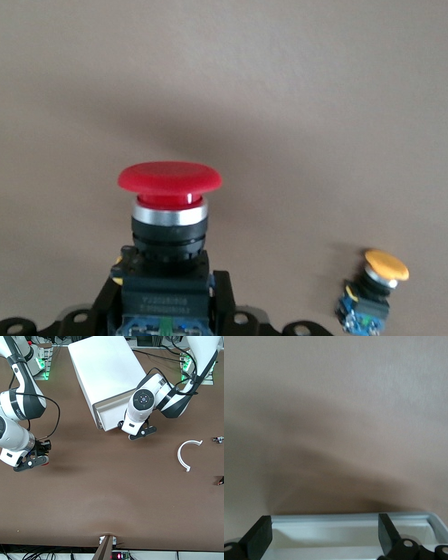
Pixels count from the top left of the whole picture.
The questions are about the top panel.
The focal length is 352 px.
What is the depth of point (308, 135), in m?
0.320
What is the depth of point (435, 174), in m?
0.322
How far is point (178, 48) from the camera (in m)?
0.310
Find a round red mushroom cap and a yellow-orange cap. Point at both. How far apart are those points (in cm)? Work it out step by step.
Round red mushroom cap: at (168, 178), depth: about 13.0 cm
Yellow-orange cap: at (387, 264), depth: about 32.2 cm
Offset across the image: about 20.8 cm
Depth offset = 32.2 - 13.0 = 19.2 cm
Distance = sqrt(offset across the image^2 + depth offset^2) = sqrt(20.8^2 + 19.2^2) = 28.3 cm
